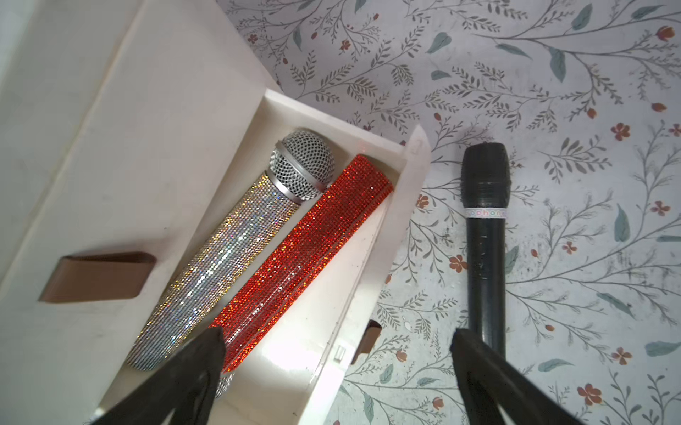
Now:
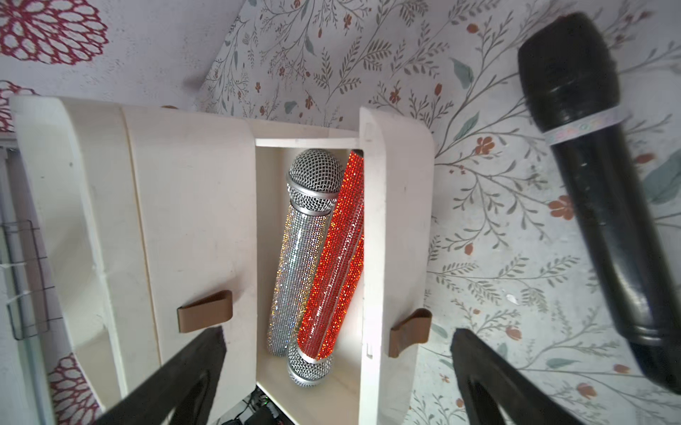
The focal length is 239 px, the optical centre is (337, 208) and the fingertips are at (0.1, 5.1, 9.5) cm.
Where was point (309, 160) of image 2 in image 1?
[307, 141]
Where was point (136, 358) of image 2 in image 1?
out of view
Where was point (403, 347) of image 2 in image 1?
[357, 356]
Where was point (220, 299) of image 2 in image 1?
[137, 263]
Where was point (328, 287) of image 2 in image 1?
[284, 281]
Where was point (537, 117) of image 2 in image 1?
[464, 196]
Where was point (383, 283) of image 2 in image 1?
[376, 286]
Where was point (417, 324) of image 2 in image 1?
[370, 333]
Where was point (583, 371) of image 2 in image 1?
[439, 387]
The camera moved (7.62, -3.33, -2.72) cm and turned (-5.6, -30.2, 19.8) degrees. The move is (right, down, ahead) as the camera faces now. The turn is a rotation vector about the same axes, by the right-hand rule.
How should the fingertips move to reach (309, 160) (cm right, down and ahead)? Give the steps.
Match in image 1: (307, 141)
Lens distortion: small
Corrected for the turn = (307, 141) rotated by (5.6, 30.2, -19.8) degrees = (409, 103)
Parallax in x = 409 - 309 = 100 px
Pixels from centre = 409 - 337 = 72 px
Depth = (focal length * move right - pixels from centre * move ahead) / parallax = (239 * 7.62 - 72 * (-2.72)) / 100 = (1821.18 - (-195.84)) / 100 = 2017.02 / 100 = 20.2 cm
Right of the camera: about -2.4 cm
Down from the camera: about -3.7 cm
Offset = (right, down, depth) - fingertips = (-2.4, -3.7, 20.2) - (0.1, 5.1, 9.5) = (-2.5, -8.8, 10.7) cm
Between the fingers? no
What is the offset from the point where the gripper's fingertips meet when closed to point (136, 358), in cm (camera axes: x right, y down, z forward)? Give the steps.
Match in image 1: out of view, so can't triangulate
Depth by eye: about 16.7 cm
Right of the camera: about -14.1 cm
Down from the camera: about 9.9 cm
Offset = (right, down, depth) - fingertips = (-14.1, 9.9, 16.7) - (0.1, 5.1, 9.5) = (-14.2, 4.8, 7.2) cm
Between the fingers? no
